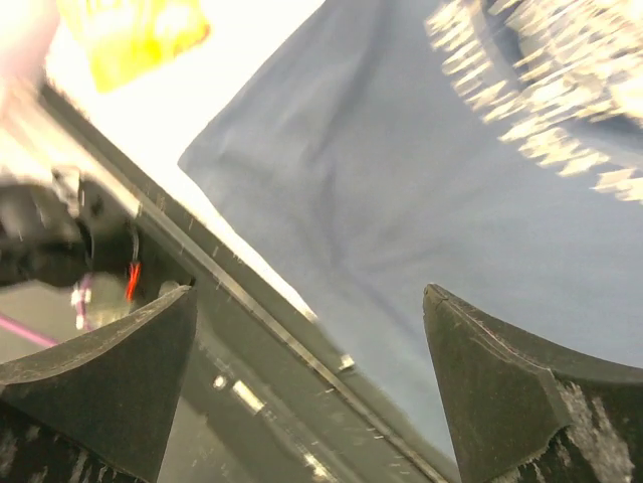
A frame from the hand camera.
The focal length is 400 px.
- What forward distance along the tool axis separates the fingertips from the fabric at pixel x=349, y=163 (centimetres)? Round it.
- Estimated 20 centimetres.
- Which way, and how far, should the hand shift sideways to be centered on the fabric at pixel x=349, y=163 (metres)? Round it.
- About 0.03 metres to the right, I think.
